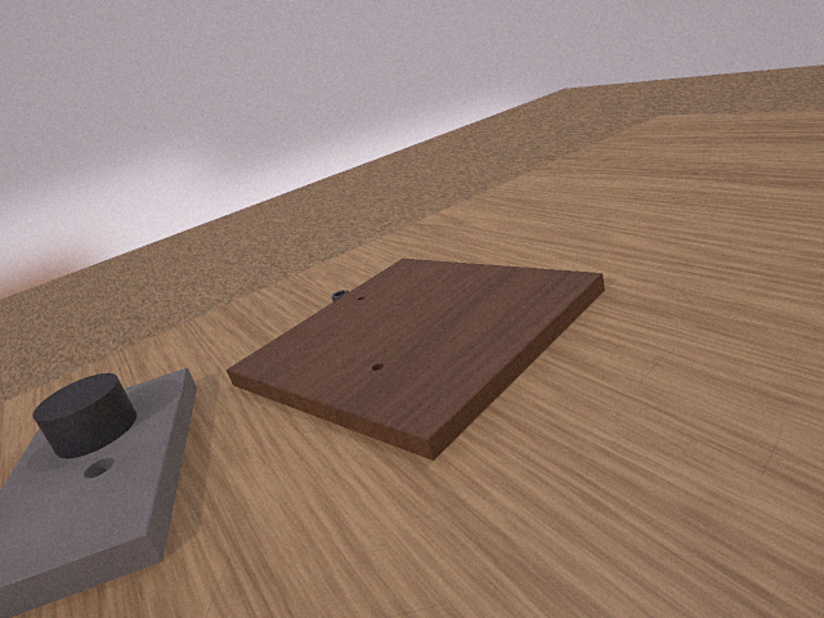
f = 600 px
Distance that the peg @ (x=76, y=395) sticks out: 19 mm
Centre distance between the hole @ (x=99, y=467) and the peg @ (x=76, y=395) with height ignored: 32 mm
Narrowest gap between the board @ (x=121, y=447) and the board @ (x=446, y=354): 19 mm
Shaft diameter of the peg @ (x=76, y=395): 34 mm
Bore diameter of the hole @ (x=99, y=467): 12 mm
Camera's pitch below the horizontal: 24°
